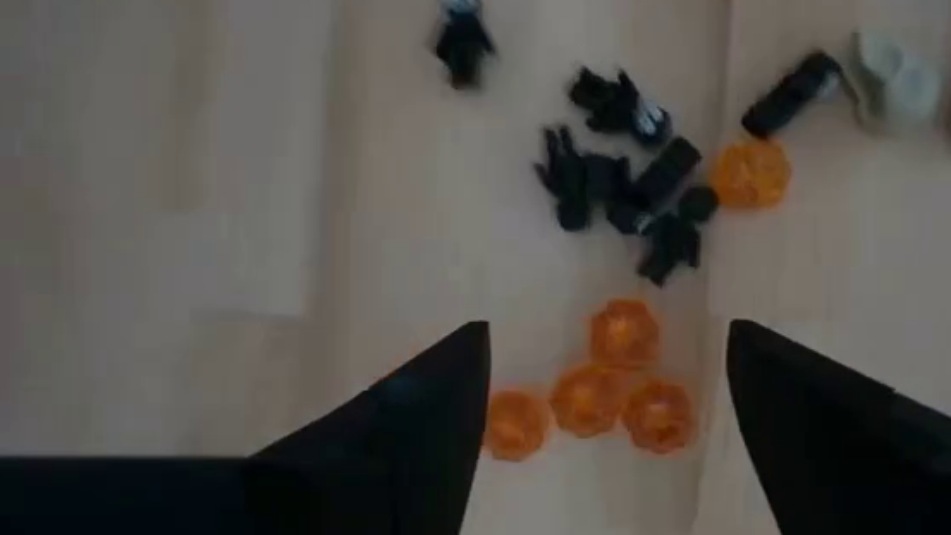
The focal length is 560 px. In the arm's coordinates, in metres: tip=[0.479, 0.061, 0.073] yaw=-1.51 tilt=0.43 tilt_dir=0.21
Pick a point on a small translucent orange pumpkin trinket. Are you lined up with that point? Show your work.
Small translucent orange pumpkin trinket: at (625, 325)
Where the gripper would land: (594, 322)
Offset right in the picture ~ 0.010 m
Offset up in the picture ~ -0.002 m
Picture right, in the arm's axes = (cos(yaw), sin(yaw)) = (cos(-1.51), sin(-1.51)) = (0.061, -0.998)
Picture up, in the arm's axes = (-sin(yaw), cos(yaw)) = (0.998, 0.061)
Move = offset right * picture right + offset up * picture up = 0.010 * (0.061, -0.998) + (-0.002) * (0.998, 0.061) = (-0.001, -0.010) m
Target = tip + move = (0.479, 0.061) + (-0.001, -0.010) = (0.478, 0.051) m
Distance to move = sqrt((-0.001)**2 + (-0.010)**2) = 0.010 m
Lined up (within 0.02 m)? 0.010 < 0.02, so yes
